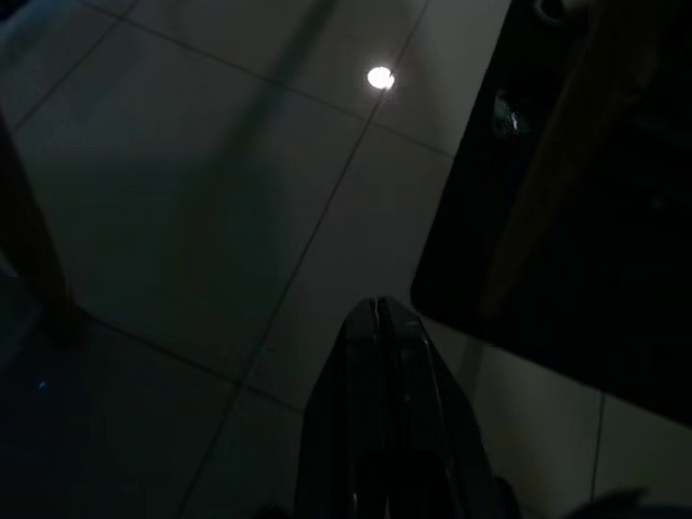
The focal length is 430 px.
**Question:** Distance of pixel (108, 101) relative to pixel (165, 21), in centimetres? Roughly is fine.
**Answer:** around 25 centimetres

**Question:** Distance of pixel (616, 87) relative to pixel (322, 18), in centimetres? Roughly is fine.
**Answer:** around 88 centimetres

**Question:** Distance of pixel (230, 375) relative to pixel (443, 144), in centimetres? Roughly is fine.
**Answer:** around 66 centimetres

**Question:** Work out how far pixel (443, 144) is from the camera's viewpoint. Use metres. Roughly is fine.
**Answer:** around 0.96 metres

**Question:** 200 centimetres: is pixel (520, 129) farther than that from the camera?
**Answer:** nope

